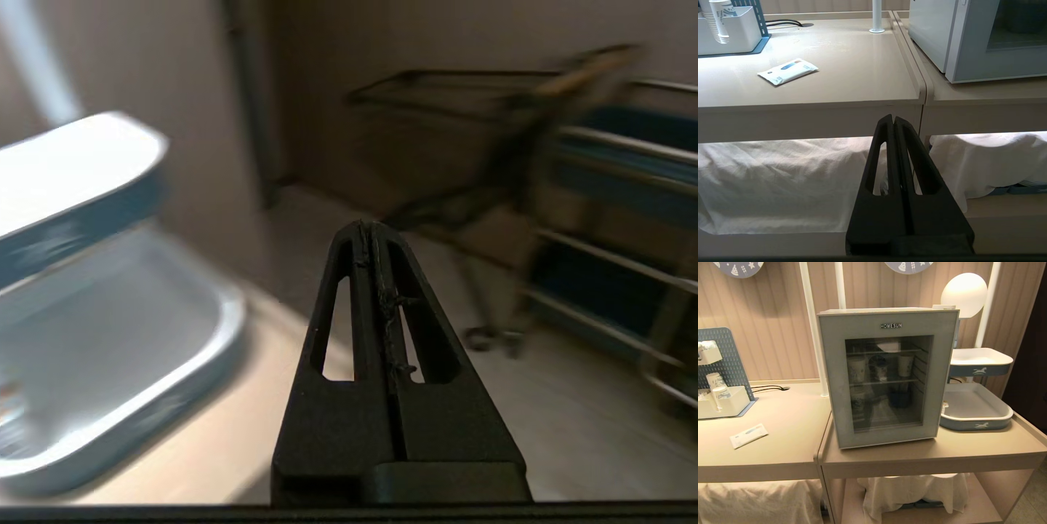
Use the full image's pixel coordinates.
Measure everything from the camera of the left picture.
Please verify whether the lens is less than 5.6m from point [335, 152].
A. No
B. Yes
B
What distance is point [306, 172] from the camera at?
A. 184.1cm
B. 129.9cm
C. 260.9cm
C
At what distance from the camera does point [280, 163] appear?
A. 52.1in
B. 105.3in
B
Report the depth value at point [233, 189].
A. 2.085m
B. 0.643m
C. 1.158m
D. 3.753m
C
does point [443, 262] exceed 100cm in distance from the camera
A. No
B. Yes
B
